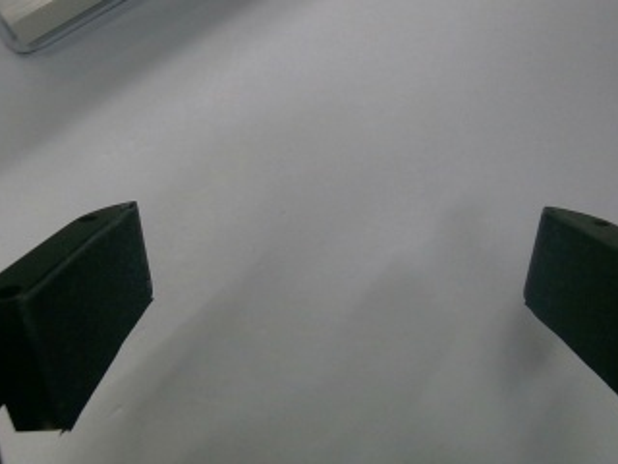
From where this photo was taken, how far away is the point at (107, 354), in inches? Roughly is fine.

3 inches

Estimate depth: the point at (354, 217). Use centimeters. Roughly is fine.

13 centimeters

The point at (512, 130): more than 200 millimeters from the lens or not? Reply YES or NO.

NO

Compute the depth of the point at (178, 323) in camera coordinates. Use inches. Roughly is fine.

5 inches

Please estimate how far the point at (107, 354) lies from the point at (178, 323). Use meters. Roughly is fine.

0.04 meters

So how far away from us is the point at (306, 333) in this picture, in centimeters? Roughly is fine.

12 centimeters

